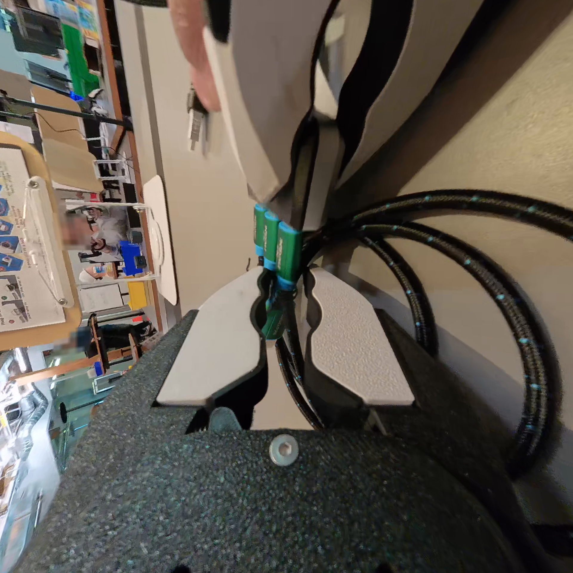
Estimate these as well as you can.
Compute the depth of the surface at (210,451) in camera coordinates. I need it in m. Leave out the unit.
0.049
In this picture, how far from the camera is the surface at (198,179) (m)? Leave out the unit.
0.276
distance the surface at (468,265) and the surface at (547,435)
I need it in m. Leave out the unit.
0.059
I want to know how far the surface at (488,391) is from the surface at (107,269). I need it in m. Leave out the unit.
4.248
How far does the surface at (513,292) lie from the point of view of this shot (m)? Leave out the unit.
0.079
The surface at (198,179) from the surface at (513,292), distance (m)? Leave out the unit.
0.291
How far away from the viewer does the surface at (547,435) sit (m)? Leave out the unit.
0.078
